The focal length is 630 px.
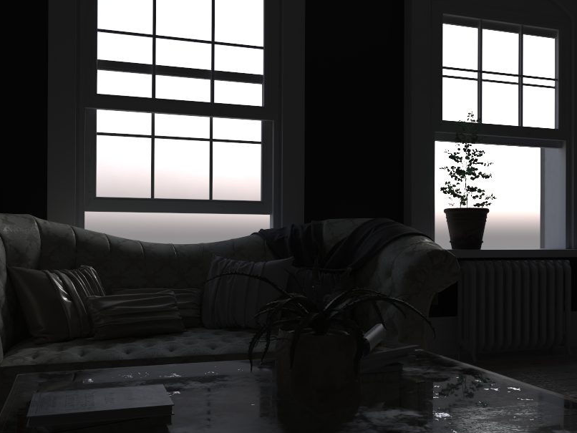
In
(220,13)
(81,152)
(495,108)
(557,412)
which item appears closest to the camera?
(557,412)

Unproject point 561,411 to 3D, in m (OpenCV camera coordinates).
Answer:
(0.68, 0.49, 1.55)

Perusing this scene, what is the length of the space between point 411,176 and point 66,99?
8.83 feet

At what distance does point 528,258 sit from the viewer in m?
5.71

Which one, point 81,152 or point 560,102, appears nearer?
point 81,152

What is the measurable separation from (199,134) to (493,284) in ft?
8.65

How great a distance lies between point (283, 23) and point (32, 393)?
12.4ft

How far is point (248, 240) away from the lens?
431cm

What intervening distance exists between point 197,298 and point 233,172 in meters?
1.27

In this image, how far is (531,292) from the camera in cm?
529

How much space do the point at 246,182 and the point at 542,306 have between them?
270 centimetres

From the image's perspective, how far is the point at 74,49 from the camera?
4426 mm

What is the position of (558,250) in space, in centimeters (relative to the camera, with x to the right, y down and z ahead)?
(234, 29, 545)

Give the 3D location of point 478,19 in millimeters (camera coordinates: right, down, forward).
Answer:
(1648, -1706, 5511)

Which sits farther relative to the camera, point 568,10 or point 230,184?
point 568,10

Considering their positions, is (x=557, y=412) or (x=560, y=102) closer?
(x=557, y=412)

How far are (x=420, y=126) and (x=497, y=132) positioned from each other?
0.77 metres

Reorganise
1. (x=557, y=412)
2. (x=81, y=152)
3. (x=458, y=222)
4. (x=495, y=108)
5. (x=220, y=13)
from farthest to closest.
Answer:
(x=495, y=108) > (x=458, y=222) > (x=220, y=13) > (x=81, y=152) > (x=557, y=412)

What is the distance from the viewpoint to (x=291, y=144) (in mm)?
4891

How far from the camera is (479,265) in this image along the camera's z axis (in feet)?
16.9

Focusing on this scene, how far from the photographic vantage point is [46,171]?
447cm

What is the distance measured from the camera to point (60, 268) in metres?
3.76

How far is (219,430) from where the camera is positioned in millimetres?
1407
